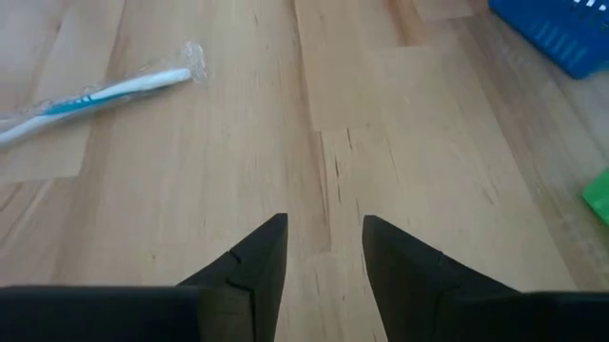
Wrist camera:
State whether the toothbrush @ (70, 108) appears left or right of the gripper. Left.
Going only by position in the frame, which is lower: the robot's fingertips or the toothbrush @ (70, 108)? The robot's fingertips.
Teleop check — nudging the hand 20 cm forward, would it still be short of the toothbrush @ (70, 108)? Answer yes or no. No.
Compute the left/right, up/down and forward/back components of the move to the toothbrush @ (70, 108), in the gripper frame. Left: 15.3 cm, up: 2.7 cm and forward: 9.4 cm.
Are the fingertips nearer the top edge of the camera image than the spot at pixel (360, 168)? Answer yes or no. No.
